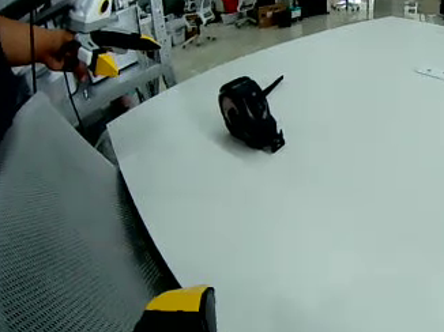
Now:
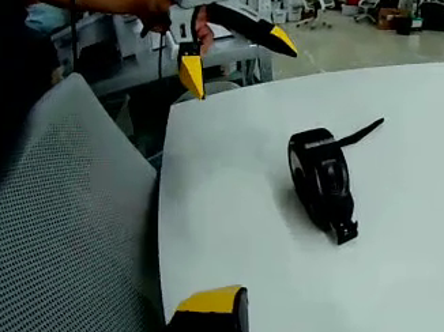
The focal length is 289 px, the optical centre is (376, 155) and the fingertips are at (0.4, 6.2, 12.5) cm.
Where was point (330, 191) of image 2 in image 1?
[258, 113]
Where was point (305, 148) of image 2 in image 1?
[233, 89]
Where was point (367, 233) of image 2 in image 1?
[291, 142]
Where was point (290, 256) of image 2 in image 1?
[236, 170]
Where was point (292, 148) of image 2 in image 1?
[223, 97]
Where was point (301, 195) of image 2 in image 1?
[236, 132]
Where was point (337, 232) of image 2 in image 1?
[270, 145]
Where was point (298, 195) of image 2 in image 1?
[234, 134]
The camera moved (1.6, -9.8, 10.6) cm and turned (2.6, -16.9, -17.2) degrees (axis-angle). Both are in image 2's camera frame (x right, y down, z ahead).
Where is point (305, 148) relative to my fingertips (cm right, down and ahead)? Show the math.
In image 1: (233, 89)
Lens distortion: too large to triangulate
Depth by eye: about 26.9 cm
Right of the camera: about -6.8 cm
Down from the camera: about -0.6 cm
Offset = (right, down, depth) - fingertips = (-6.8, -0.6, 26.9) - (0.4, 6.2, 12.5) = (-7.2, -6.8, 14.4) cm
Between the fingers? no
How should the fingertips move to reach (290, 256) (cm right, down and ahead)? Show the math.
In image 1: (236, 170)
Lens distortion: too large to triangulate
Depth by eye: about 25.6 cm
Right of the camera: about -8.2 cm
Down from the camera: about 9.7 cm
Offset = (right, down, depth) - fingertips = (-8.2, 9.7, 25.6) - (0.4, 6.2, 12.5) = (-8.6, 3.5, 13.1) cm
Between the fingers? no
